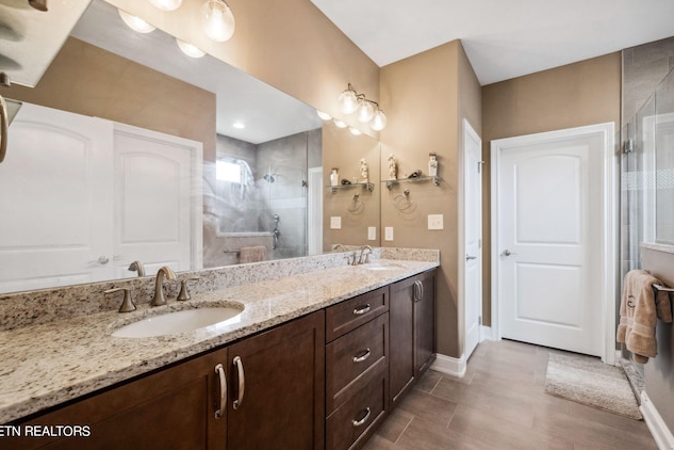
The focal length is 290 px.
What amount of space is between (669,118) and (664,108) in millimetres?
96

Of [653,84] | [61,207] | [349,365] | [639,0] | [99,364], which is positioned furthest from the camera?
[653,84]

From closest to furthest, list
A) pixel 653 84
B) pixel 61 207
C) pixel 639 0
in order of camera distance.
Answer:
pixel 61 207 → pixel 639 0 → pixel 653 84

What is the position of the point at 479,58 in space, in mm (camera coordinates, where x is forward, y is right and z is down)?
(2623, 1284, -1500)

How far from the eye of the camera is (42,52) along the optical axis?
2.85ft

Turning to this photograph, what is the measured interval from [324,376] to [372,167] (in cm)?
191

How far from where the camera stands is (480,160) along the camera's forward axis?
3028 millimetres

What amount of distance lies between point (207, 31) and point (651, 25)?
3117mm

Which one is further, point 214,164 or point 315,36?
point 315,36

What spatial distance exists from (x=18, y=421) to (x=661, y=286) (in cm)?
238

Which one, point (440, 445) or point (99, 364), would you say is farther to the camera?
point (440, 445)

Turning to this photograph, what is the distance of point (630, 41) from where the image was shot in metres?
2.36

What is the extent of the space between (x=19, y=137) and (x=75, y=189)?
0.20m

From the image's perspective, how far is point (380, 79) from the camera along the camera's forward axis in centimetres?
279

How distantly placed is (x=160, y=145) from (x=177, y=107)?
20cm

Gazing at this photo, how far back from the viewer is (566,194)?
107 inches

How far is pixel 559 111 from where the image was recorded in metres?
2.73

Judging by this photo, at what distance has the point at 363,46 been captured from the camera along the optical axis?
247cm

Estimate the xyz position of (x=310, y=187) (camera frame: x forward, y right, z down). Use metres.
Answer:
(2.04, -0.19, -0.27)

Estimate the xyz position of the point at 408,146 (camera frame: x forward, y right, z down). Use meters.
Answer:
(2.57, 0.63, -0.69)

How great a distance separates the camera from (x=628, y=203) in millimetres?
2408

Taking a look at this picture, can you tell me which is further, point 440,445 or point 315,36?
point 315,36

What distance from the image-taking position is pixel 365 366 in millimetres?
1494
